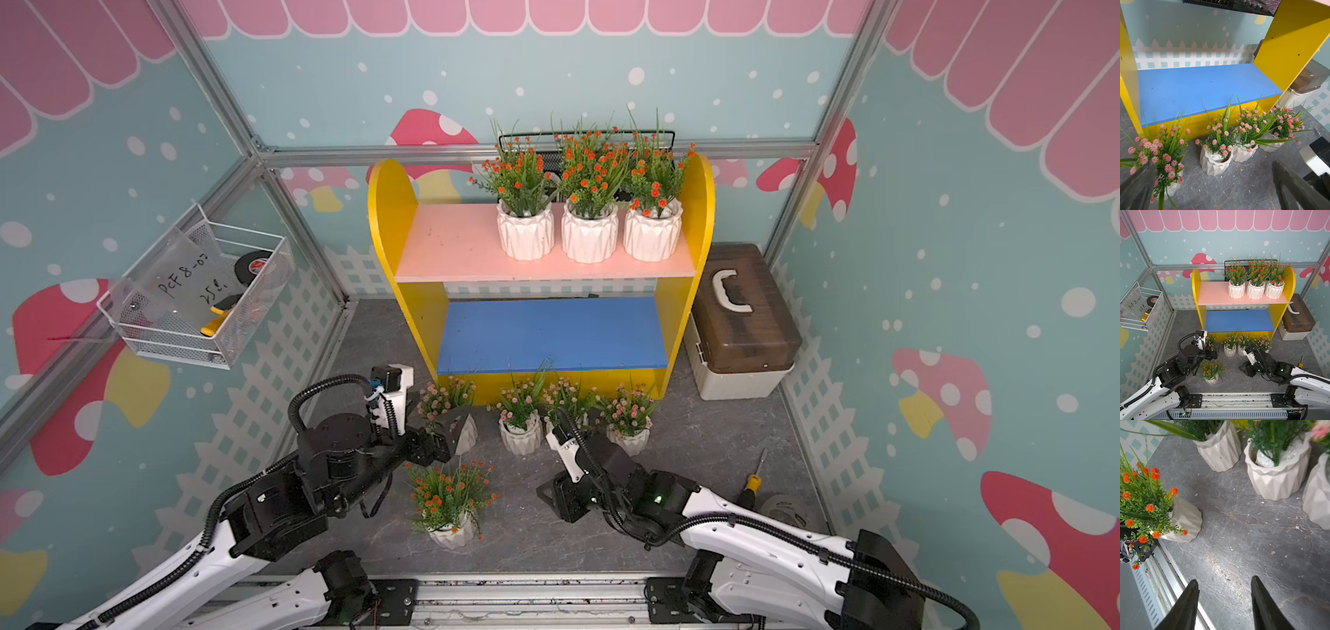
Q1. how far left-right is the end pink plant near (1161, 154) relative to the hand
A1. left: 9.9 centimetres

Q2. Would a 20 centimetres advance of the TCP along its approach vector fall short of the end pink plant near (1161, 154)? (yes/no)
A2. no

